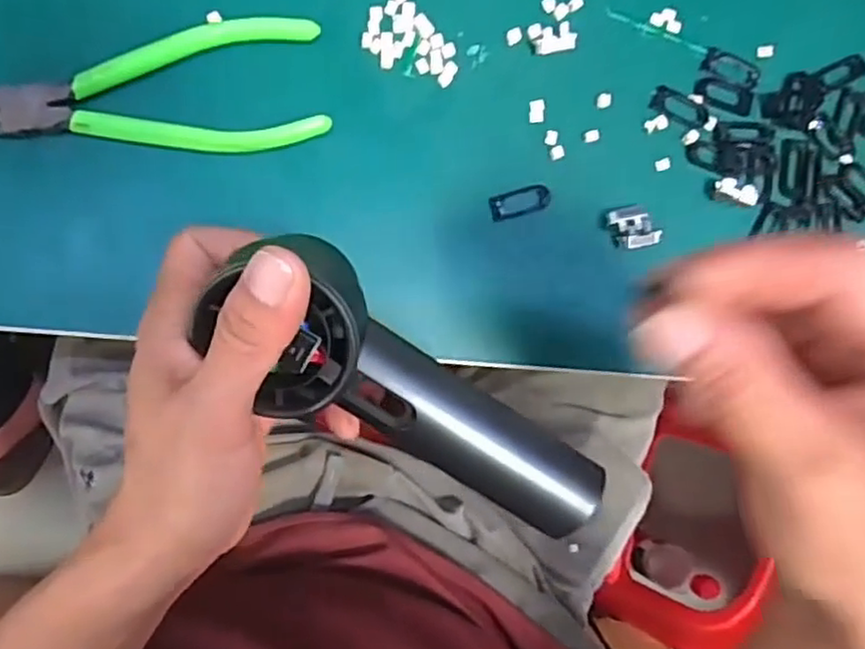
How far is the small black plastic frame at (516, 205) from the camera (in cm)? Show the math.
Edges: (489, 211), (551, 194)
Actual size: about 3.0 cm
Size in the image = sqrt((551 - 489)^2 + (211 - 194)^2) = 64 px
Focal length: about 680 px
Distance = focal length * actual size / size in the image = 680 * 3.0 / 64 = 31.9 cm
